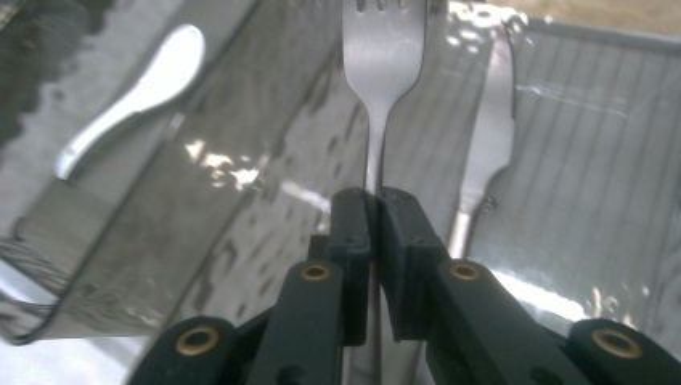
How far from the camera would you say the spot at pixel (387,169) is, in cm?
19.3
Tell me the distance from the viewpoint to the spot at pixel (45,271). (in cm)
21.0
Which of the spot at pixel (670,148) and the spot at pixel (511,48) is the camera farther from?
spot at pixel (511,48)
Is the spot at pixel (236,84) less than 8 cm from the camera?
No
